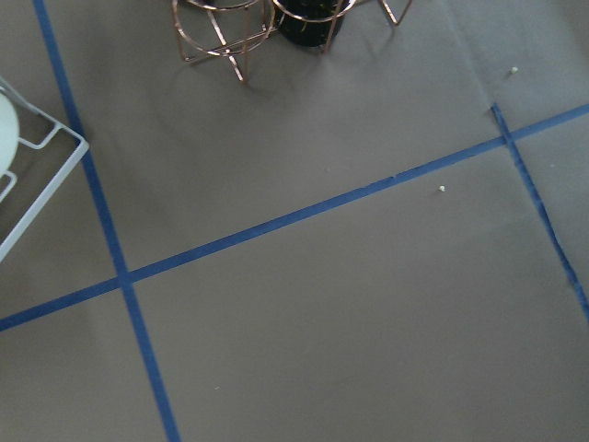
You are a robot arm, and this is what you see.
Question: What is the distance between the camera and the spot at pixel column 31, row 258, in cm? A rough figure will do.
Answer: About 37 cm.

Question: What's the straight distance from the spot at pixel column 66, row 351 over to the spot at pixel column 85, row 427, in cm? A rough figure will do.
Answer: About 6 cm, straight-line.

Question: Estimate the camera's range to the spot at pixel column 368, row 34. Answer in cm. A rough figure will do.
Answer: Maybe 45 cm.

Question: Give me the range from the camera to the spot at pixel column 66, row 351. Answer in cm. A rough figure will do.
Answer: 36 cm.

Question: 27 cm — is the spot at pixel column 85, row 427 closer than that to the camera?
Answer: no

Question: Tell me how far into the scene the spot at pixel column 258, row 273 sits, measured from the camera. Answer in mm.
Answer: Roughly 390 mm from the viewpoint.

